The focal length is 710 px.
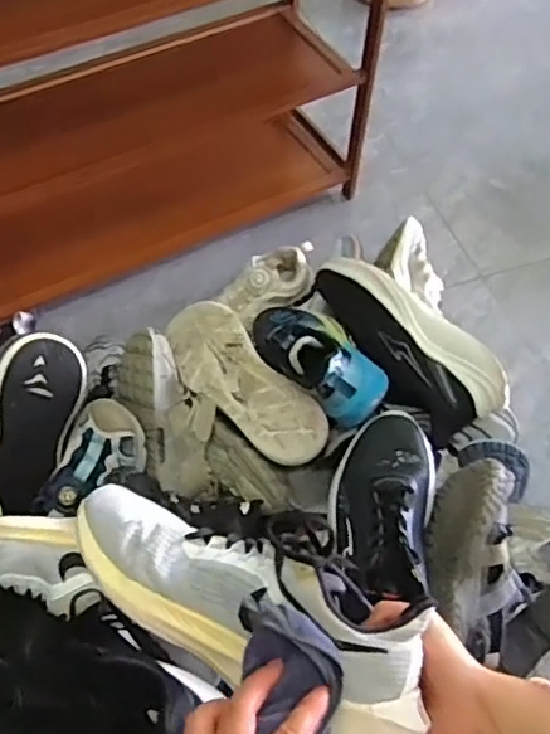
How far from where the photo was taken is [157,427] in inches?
32.73

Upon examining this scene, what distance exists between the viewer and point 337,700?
0.406 meters

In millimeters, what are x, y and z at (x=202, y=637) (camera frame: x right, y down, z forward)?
(-50, 184, 466)

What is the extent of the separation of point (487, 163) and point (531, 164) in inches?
3.30

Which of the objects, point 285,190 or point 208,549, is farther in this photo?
point 285,190

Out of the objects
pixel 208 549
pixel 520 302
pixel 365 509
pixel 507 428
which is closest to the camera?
pixel 208 549

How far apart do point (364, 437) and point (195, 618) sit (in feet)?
1.248

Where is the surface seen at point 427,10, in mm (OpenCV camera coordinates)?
(314, -730, 1550)

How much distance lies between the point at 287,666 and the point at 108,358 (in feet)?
2.079

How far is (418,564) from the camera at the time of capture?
0.692m

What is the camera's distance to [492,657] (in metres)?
0.716

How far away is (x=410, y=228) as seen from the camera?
3.588ft

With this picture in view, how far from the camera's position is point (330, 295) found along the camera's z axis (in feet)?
3.172

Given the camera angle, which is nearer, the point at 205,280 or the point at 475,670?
the point at 475,670

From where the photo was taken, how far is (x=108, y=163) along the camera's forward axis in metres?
1.194

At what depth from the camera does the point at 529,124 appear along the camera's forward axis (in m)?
1.364

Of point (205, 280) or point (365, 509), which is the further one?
point (205, 280)

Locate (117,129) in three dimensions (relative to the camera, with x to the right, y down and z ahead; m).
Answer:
(-0.255, -0.377, 1.179)

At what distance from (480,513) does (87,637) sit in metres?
0.415

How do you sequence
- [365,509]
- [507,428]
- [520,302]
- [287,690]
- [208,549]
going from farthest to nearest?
[520,302] → [507,428] → [365,509] → [208,549] → [287,690]

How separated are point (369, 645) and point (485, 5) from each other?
5.148 feet

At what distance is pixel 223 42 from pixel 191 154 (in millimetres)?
175

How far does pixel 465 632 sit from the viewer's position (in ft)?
2.349
